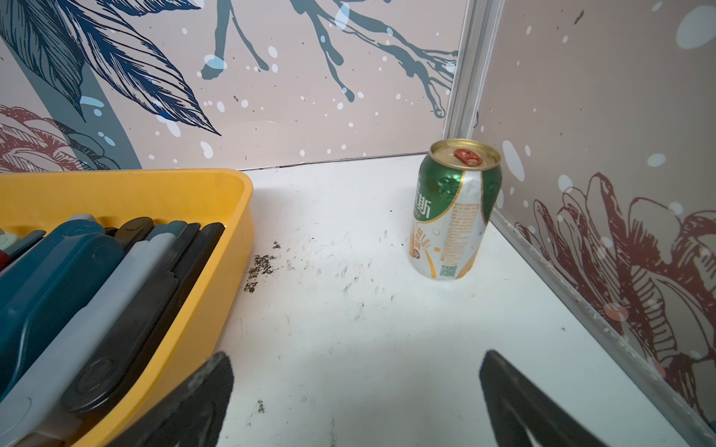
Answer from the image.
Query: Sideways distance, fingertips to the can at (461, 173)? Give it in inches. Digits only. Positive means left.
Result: -2.9
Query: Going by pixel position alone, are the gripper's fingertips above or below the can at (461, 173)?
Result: below
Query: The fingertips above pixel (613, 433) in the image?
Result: yes
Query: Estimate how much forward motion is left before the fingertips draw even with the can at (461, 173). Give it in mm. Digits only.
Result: 116
